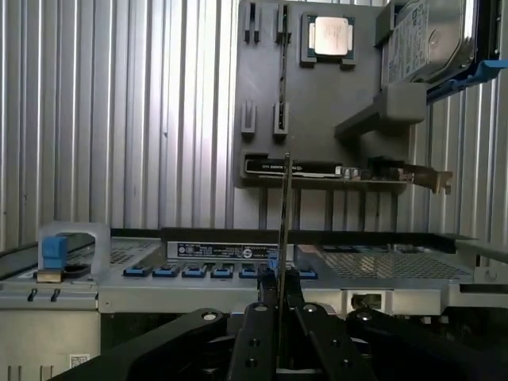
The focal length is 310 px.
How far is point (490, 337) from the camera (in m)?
0.305
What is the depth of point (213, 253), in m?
0.351
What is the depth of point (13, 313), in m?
0.199
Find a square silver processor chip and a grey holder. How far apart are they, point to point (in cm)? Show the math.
Square silver processor chip: at (330, 33), depth ≈ 34.3 cm
Grey holder: at (99, 230), depth ≈ 23.1 cm
Offset across the image ≈ 28.6 cm
Depth offset = 34.3 - 23.1 = 11.2 cm
Straight-line distance = sqrt(offset across the image^2 + depth offset^2) = sqrt(28.6^2 + 11.2^2) = 30.7 cm
